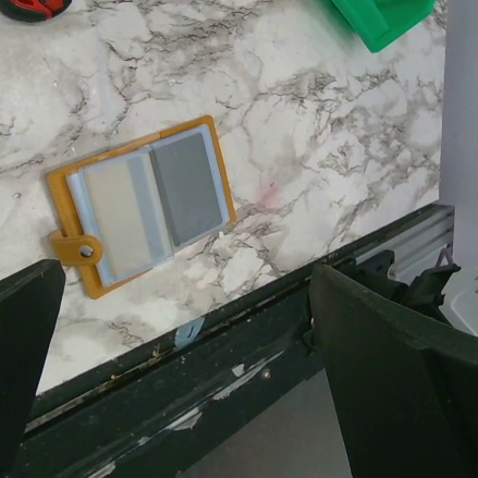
- To increase the gap between the grey card near column 187, row 186 and the wallet near column 72, row 247 by moving only the grey card near column 187, row 186, do I sweep it right or left in the image?
= right
- Would a small rightward shift of the gripper, as seen by the wrist camera, take it toward or away from the wallet near column 72, row 247?
= away from
- In a horizontally flipped copy of this photo, which side of the grey card near column 187, row 186 would the pale card near column 115, row 218 be on: left or right?
= right
- Would the horizontal pixel coordinate of the centre be larger than that of the pale card near column 115, row 218?
= yes
